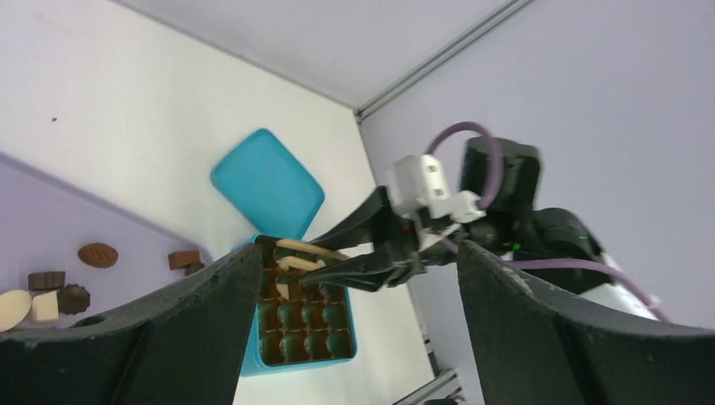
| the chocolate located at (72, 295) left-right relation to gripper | Left. |
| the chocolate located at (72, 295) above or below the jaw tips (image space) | Below. |
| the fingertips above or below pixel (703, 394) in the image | Above. |
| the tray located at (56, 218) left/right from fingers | 0.325 metres left. |
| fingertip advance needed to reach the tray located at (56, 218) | 0.154 metres. |
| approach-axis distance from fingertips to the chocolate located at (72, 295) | 0.076 metres. |
